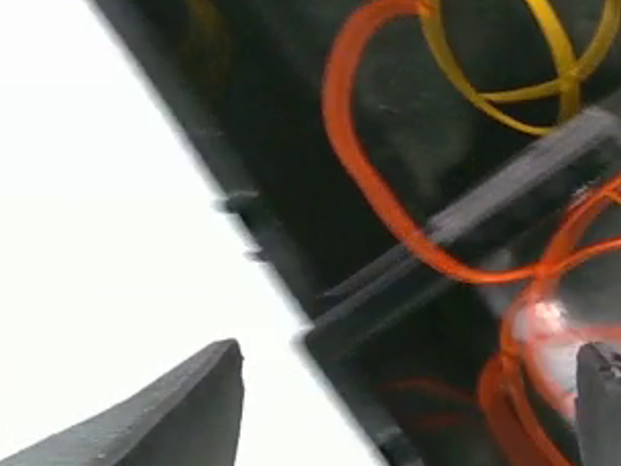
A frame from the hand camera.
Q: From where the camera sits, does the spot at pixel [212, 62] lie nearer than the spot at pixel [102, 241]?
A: Yes
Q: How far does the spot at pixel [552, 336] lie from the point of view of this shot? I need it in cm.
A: 23.6cm
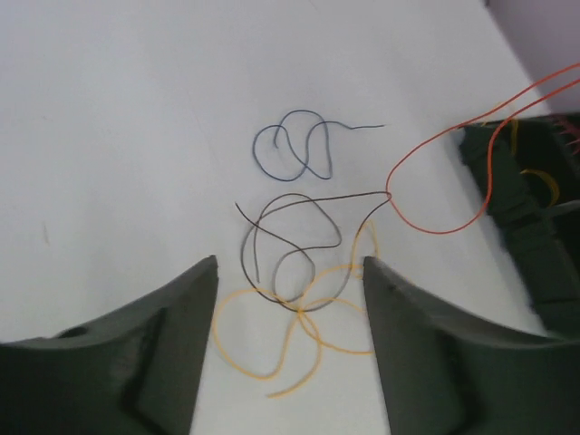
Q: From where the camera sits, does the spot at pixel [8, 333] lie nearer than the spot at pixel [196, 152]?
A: Yes
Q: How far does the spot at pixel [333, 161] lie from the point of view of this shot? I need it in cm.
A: 50.0cm
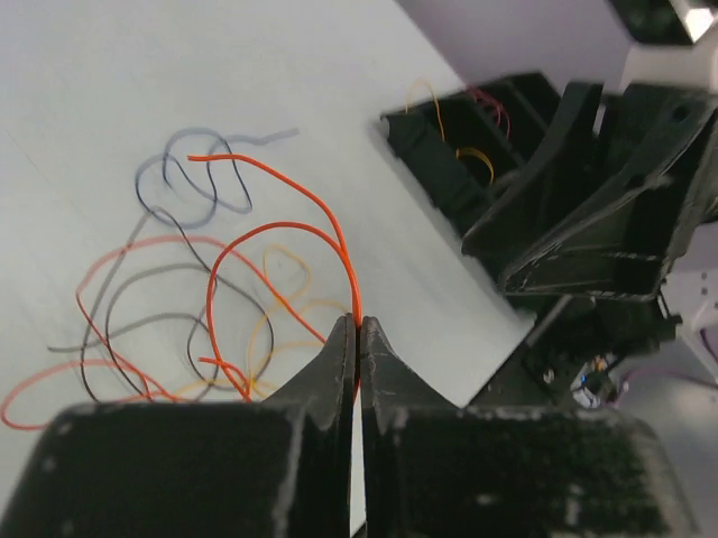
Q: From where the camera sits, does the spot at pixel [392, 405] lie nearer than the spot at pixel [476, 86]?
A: Yes
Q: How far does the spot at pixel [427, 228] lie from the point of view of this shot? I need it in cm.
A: 59.0cm
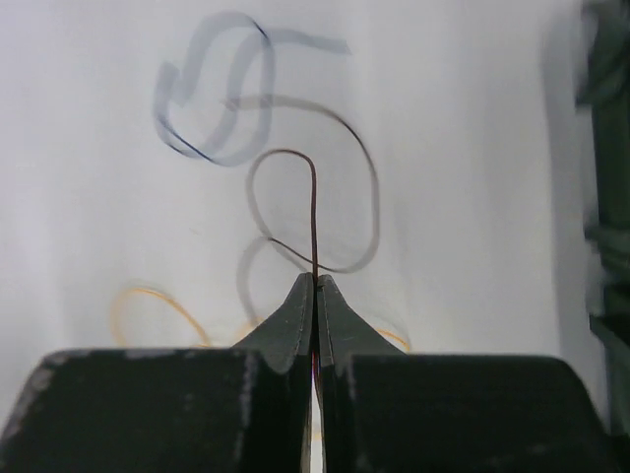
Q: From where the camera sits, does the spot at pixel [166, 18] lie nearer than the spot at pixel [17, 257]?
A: Yes
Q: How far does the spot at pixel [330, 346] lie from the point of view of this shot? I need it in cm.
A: 8.0cm
